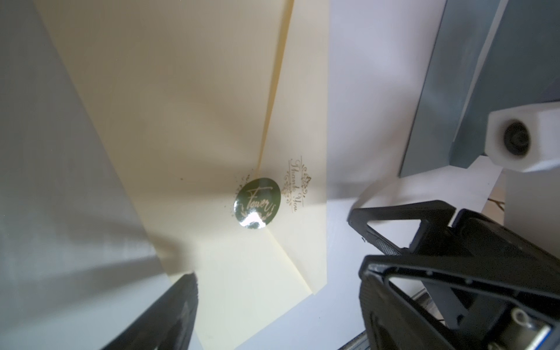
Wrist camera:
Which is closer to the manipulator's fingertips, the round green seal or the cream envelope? round green seal
